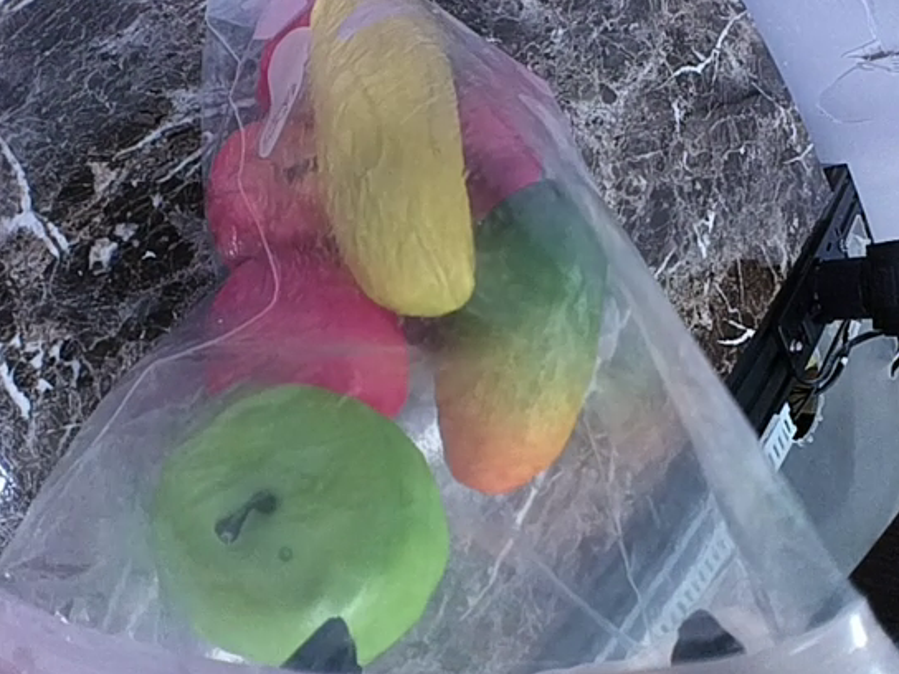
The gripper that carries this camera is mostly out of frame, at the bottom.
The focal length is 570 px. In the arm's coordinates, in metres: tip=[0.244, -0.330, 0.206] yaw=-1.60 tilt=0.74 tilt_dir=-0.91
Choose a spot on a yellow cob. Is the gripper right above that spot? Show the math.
Yellow cob: at (392, 147)
Going straight down, the gripper lands at: (283, 473)
Offset right in the image: about 0.012 m
Offset up in the image: about 0.119 m
Image right, in the arm's axes = (cos(yaw), sin(yaw)) = (cos(-1.60), sin(-1.60)) = (-0.029, -1.000)
Image up, in the arm's axes = (-sin(yaw), cos(yaw)) = (1.000, -0.029)
Move = offset right * image right + offset up * image up = 0.012 * (-0.029, -1.000) + 0.119 * (1.000, -0.029) = (0.119, -0.015) m
Target = tip + move = (0.244, -0.330) + (0.119, -0.015) = (0.363, -0.345) m
Length of the move = sqrt(0.119^2 + (-0.015)^2) = 0.120 m
Lined up (within 0.02 m)? 0.120 >= 0.02, so no
